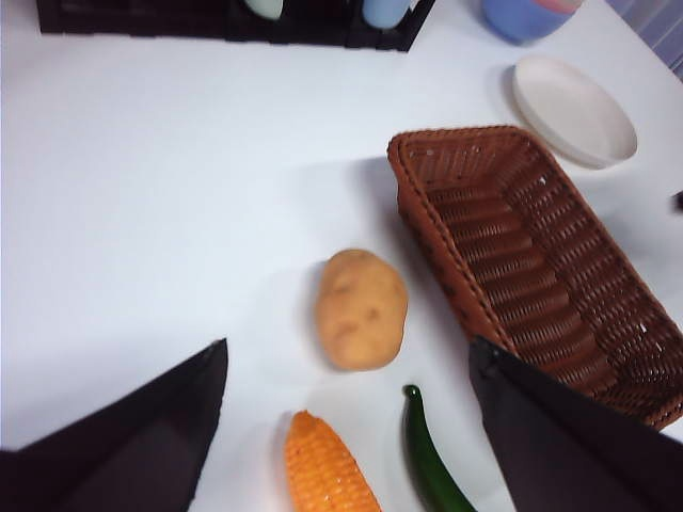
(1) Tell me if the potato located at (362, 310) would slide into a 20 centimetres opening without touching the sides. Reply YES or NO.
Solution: YES
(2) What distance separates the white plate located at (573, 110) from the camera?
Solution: approximately 69.2 centimetres
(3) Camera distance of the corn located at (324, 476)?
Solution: approximately 27.0 centimetres
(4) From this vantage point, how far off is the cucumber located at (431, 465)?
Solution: approximately 31.6 centimetres
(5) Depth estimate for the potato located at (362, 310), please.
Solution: approximately 31.6 centimetres
